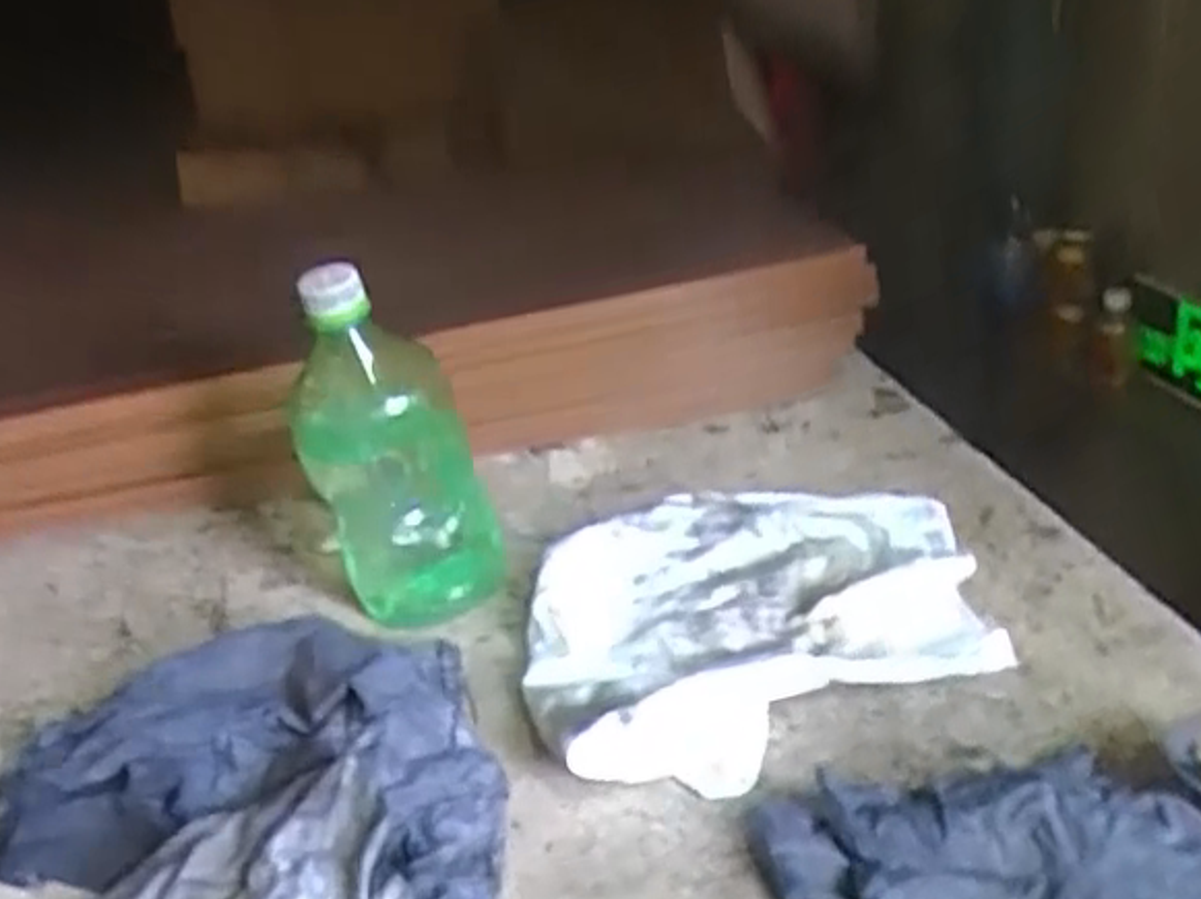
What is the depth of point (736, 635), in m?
0.628
